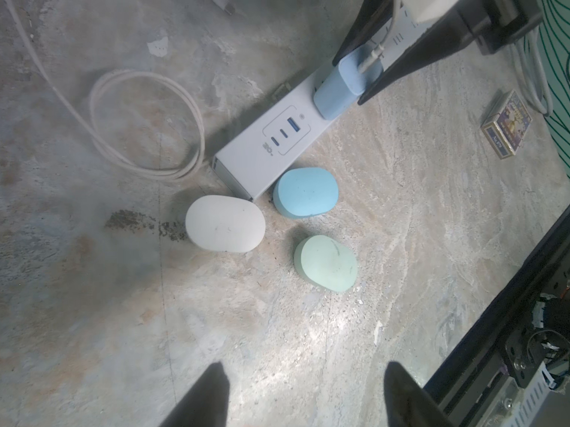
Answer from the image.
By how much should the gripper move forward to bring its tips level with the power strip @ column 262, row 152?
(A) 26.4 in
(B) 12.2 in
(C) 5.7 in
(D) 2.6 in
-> C
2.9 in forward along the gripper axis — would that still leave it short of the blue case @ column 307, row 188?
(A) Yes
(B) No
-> A
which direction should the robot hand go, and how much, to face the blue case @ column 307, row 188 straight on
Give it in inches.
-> right 0.1 in, then up 0.7 in
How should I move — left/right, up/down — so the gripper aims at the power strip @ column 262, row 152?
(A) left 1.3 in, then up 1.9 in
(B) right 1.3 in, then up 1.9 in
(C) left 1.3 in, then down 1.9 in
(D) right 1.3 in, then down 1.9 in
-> A
